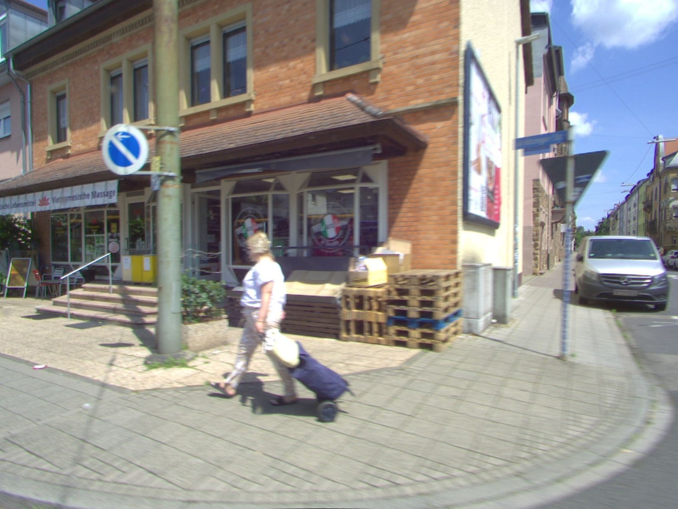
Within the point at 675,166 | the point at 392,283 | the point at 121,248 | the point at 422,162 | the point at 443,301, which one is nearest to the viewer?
the point at 443,301

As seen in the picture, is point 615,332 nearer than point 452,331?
No

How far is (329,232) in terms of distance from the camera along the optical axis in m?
7.89

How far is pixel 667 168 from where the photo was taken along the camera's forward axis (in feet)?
195

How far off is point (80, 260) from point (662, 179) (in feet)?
247

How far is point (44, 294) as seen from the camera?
11.5m

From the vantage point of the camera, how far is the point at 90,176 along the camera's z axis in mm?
9337

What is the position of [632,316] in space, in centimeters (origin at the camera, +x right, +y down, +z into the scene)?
(690, 141, 1008)

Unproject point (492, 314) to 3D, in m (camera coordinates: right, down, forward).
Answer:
(2.79, 1.06, 7.72)

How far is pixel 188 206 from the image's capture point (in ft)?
32.6

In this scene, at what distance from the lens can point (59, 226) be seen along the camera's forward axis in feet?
44.7

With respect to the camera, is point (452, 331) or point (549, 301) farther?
point (549, 301)

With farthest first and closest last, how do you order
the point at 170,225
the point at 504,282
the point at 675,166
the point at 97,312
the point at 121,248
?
1. the point at 675,166
2. the point at 121,248
3. the point at 97,312
4. the point at 504,282
5. the point at 170,225

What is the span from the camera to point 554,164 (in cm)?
582

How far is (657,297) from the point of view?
33.9 ft

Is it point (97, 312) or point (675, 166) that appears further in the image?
point (675, 166)

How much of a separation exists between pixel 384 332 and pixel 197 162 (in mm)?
4676

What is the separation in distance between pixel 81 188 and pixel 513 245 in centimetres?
1264

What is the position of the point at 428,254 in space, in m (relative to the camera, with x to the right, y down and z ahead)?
(1.52, 0.00, 7.18)

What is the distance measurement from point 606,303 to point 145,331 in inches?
486

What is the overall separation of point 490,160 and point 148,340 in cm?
743

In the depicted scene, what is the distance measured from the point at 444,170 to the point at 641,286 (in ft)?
22.3

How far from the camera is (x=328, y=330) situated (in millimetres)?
7196
